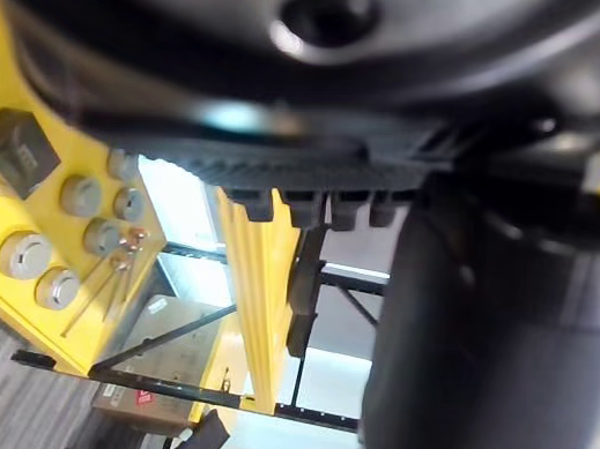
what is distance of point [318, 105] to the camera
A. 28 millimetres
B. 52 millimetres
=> B
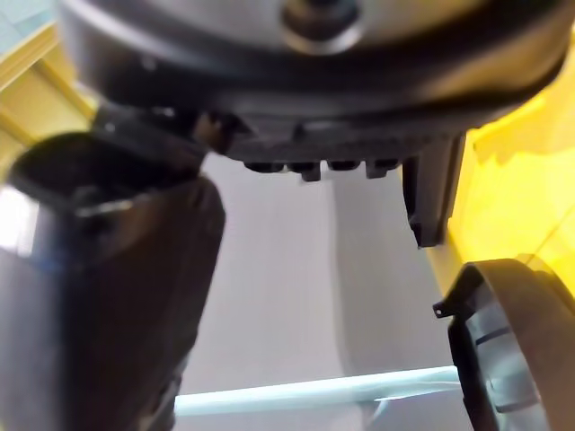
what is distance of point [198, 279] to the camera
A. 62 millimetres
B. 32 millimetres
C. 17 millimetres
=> A
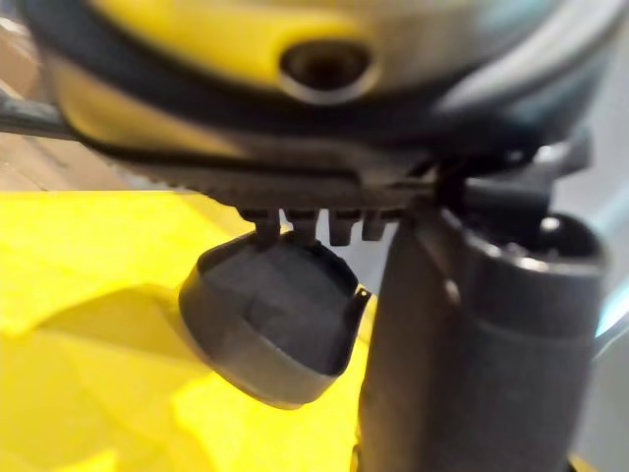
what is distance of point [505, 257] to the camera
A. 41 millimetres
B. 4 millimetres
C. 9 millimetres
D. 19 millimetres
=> A
